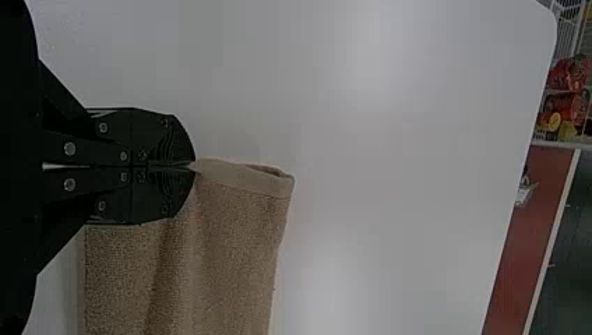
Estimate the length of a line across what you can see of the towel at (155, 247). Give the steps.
Actual size ≈ 14.2 cm
Edges: (81, 247), (278, 247)
Size in pixels = 278 − 81 = 197 px
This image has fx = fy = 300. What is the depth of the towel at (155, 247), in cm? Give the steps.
Distance from the camera = focal length × actual size ÷ size in pixels = 300 × 14.2 ÷ 197 = 21.6 cm
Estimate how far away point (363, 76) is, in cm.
29.5
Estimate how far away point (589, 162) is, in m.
2.481
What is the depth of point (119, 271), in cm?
21.6
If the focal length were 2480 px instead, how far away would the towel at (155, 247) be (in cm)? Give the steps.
Distance from the camera = focal length × actual size ÷ size in pixels = 2480 × 14.2 ÷ 197 = 178.8 cm
